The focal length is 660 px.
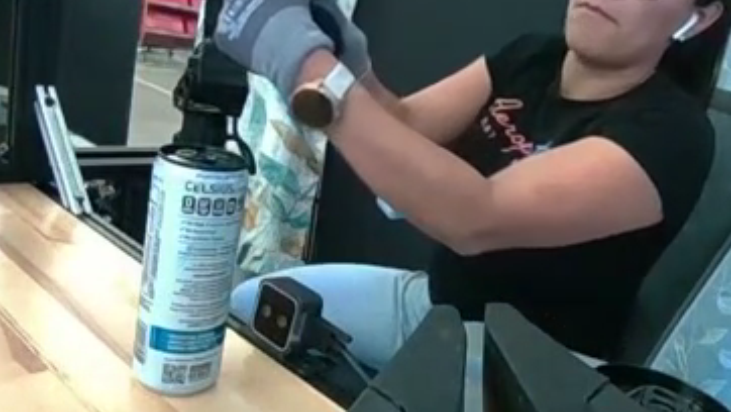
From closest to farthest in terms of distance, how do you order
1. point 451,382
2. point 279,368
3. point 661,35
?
point 451,382 < point 279,368 < point 661,35

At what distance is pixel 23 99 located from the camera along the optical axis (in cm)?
71.4

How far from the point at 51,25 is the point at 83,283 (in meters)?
0.302

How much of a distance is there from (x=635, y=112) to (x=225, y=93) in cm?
42.3

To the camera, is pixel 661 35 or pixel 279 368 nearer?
pixel 279 368

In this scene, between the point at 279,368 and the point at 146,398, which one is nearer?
the point at 146,398

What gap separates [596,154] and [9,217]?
0.572 metres

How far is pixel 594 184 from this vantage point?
60.0cm

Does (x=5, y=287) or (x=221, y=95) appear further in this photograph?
(x=5, y=287)

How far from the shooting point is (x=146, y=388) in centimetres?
43.9

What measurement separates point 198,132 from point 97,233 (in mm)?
291

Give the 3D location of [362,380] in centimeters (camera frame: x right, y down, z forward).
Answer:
(-0.2, 12.9, 47.9)

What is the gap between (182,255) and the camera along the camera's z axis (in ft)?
1.347

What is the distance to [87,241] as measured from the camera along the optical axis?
640 mm

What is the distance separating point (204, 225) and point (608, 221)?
388mm

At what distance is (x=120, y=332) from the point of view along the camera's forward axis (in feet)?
1.635

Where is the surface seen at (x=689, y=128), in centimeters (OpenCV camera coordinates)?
(32.4, -7.8, 63.3)

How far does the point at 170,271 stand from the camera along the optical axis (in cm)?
41.3

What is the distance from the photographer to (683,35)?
0.643 metres

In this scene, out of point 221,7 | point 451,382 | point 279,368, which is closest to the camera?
point 451,382

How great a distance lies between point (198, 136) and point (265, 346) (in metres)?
0.176

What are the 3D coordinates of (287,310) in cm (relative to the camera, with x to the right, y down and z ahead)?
(-5.8, 7.9, 49.6)

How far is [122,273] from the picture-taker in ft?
1.933
